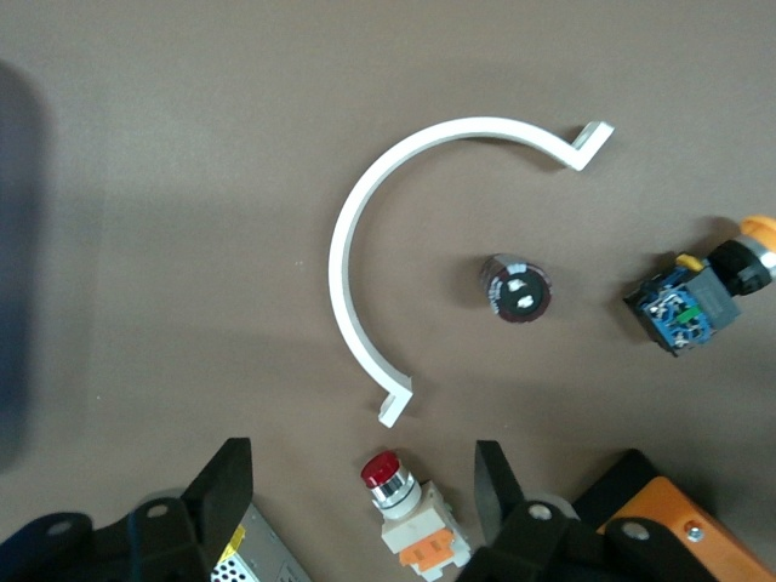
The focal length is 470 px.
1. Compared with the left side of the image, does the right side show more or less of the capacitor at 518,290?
more
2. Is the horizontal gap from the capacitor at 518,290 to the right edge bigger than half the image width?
no
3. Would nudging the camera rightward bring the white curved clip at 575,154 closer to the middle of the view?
yes
